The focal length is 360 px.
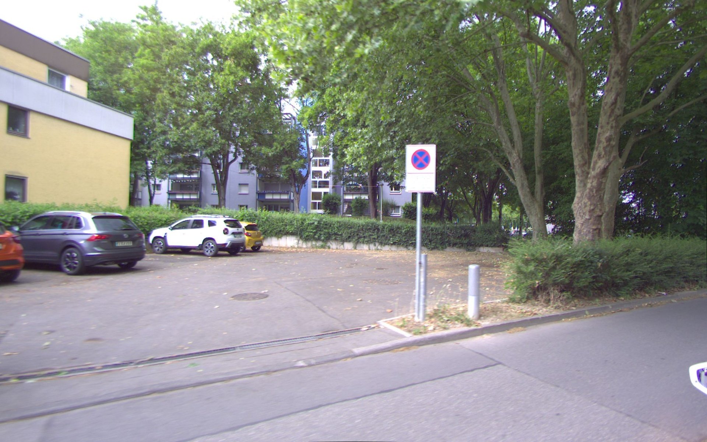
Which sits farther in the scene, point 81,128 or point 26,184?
point 81,128

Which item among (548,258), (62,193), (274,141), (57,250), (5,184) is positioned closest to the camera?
(548,258)

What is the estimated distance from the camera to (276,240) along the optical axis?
22.6m

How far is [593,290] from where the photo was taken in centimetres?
731

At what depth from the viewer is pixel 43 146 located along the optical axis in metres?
15.8

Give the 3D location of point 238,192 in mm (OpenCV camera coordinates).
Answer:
(-15327, -3966, 47314)

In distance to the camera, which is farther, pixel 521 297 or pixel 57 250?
pixel 57 250

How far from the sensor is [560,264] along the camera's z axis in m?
6.46

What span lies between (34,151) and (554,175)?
2318 cm

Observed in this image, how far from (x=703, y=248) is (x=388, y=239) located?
1359cm

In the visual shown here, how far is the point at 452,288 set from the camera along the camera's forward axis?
7730 mm

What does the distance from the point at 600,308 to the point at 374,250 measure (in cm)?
1242

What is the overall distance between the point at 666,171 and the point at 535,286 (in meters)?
10.5

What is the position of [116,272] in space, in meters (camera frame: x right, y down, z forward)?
(-6.57, 1.27, 9.91)

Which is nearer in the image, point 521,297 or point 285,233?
point 521,297

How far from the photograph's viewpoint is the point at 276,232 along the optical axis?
74.1ft

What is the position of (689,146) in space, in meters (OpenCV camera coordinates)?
(11.22, -2.51, 12.22)

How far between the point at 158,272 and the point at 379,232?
1296cm

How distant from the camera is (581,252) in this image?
6633mm

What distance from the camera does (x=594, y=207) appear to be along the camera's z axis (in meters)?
9.77

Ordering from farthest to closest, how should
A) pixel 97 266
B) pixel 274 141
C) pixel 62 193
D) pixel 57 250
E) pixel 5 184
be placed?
pixel 274 141, pixel 62 193, pixel 5 184, pixel 97 266, pixel 57 250

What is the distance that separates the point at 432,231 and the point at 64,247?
16.0m

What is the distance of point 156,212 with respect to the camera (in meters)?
17.4
